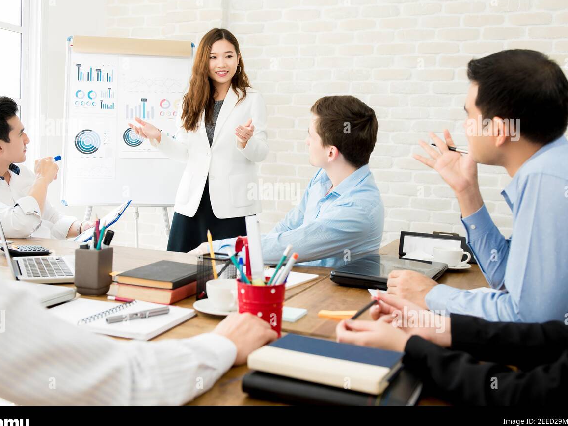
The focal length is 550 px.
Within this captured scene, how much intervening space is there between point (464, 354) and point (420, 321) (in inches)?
8.2

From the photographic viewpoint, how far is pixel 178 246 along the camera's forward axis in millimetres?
3229

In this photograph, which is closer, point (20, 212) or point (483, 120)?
point (483, 120)

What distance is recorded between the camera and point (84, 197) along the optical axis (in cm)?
373

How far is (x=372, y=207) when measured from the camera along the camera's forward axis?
1981 mm

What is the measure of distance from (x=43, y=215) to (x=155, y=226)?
6.10ft

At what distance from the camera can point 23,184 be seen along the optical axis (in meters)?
2.66

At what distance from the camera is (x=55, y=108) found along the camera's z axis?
4.14m

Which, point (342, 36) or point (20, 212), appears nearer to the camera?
point (20, 212)

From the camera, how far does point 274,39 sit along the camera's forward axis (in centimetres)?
405

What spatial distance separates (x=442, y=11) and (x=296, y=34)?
3.33 feet

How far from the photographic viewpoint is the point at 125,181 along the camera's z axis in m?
3.74

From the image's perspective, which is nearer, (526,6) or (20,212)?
(20,212)

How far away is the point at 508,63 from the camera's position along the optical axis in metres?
1.30

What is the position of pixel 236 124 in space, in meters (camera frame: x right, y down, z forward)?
(-0.28, -0.52, 3.22)

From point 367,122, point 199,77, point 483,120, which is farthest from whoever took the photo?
point 199,77

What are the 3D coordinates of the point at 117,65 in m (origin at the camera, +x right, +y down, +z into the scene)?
(-1.13, -1.01, 3.73)

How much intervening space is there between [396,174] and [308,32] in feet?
3.96

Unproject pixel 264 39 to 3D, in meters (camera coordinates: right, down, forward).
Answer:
(-0.14, -1.28, 4.08)

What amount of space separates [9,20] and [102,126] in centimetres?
108

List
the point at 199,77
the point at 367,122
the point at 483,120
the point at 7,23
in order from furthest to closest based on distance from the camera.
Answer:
1. the point at 7,23
2. the point at 199,77
3. the point at 367,122
4. the point at 483,120

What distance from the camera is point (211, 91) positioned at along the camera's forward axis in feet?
10.7

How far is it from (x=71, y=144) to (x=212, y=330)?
9.74 ft
